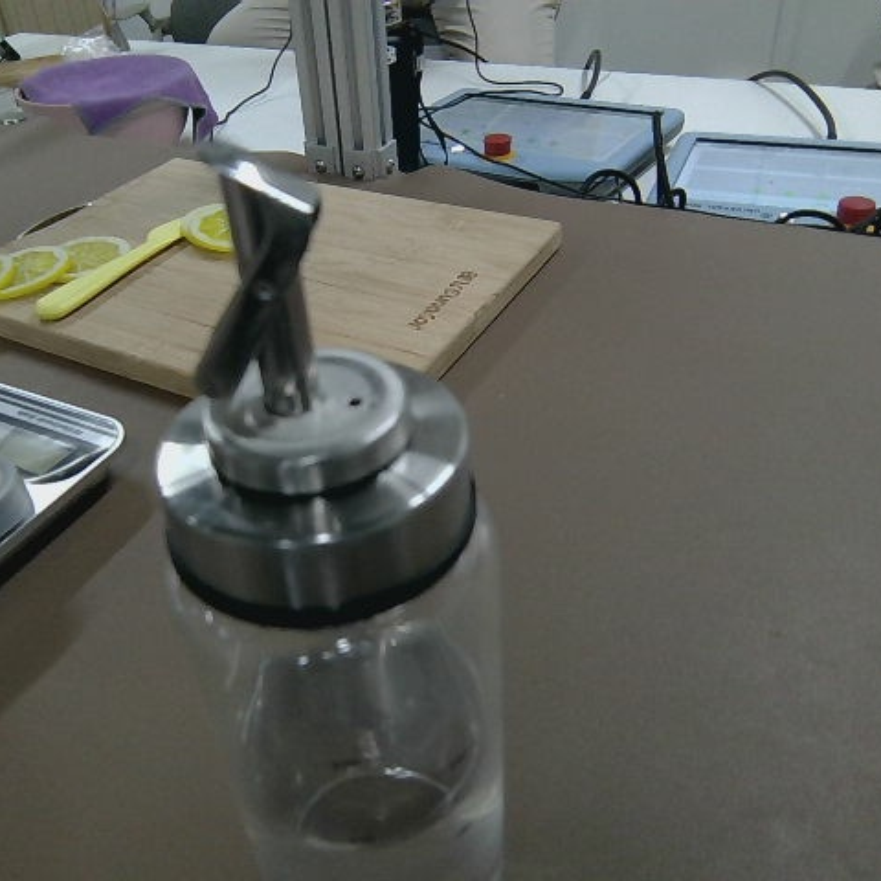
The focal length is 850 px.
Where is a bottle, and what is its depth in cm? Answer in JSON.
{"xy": [334, 579], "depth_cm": 14.5}
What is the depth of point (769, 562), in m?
0.326
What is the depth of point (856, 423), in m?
0.390
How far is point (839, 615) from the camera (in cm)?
30.4
